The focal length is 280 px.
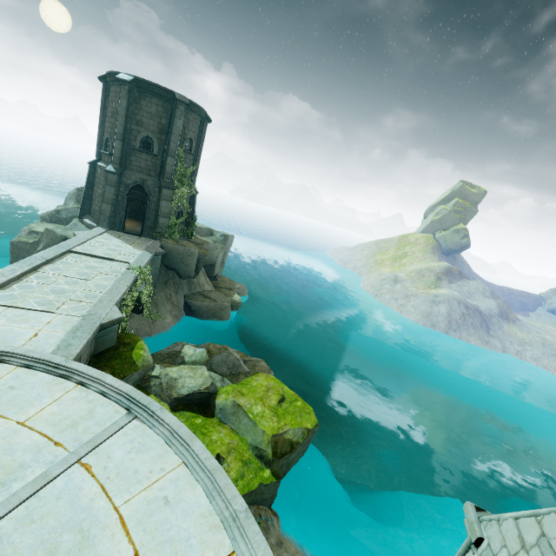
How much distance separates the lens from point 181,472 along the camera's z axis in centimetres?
534

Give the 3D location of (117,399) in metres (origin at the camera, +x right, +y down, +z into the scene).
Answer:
(-3.70, 2.80, 6.41)

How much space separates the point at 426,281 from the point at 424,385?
1941 centimetres

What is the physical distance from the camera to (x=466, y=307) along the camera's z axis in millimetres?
39094

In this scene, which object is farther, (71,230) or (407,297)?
(407,297)

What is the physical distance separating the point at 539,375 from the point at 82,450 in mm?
47138

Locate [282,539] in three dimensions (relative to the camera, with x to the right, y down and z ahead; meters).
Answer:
(0.16, 8.51, 9.06)

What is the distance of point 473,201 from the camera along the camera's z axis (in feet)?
205

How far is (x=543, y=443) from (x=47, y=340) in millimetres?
38124

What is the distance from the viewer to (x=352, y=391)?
31.1 metres

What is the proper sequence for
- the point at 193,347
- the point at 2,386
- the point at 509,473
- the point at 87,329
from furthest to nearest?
the point at 509,473 > the point at 193,347 > the point at 87,329 > the point at 2,386

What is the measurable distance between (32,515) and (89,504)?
0.72m

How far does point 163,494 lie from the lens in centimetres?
489

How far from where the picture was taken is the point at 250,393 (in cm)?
1084

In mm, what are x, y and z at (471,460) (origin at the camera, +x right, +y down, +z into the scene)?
(16764, 15784, 24109)

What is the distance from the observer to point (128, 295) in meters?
11.9

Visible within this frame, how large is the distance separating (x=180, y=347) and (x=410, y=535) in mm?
13194

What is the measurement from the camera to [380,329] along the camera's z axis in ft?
121

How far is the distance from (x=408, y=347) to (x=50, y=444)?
36.6 meters

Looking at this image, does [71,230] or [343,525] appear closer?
[343,525]

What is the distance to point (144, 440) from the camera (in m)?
5.73

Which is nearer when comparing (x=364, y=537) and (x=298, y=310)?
(x=364, y=537)

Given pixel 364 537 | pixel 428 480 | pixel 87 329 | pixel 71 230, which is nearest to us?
pixel 87 329
